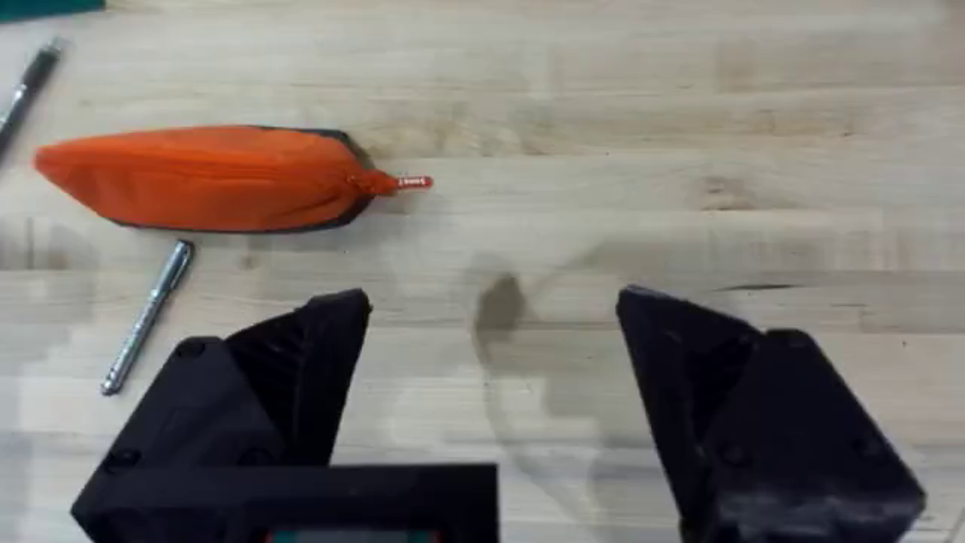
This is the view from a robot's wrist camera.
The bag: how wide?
Best guess: 0.079 m.
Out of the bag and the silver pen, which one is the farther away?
Looks like the silver pen.
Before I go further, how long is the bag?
close to 0.271 m
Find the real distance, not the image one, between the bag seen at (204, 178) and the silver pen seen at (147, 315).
Best guess: 0.162 m.
